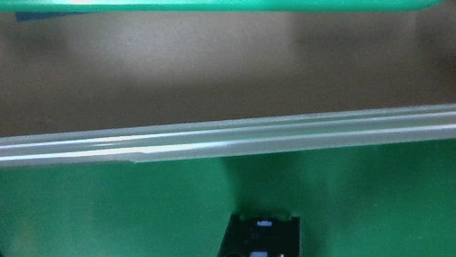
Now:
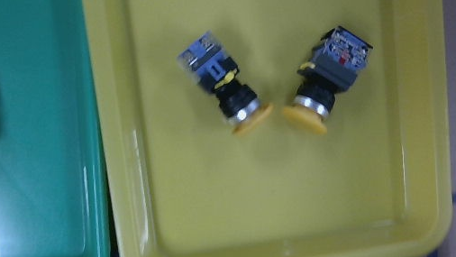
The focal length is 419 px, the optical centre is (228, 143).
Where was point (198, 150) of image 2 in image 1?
out of view
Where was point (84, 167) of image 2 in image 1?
out of view
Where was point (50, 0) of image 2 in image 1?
out of view
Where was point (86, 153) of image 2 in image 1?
out of view
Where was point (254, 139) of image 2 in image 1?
out of view
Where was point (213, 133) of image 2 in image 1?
out of view
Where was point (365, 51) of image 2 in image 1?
out of view
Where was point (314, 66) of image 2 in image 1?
out of view
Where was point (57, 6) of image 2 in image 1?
out of view
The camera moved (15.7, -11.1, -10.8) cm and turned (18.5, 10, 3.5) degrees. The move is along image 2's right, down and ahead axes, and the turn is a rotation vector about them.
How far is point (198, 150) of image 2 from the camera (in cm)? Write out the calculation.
In image 1: out of view, so can't triangulate
Estimated depth ≈ 33.2 cm
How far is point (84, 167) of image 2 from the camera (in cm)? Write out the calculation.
In image 1: out of view, so can't triangulate
Estimated depth ≈ 31.4 cm
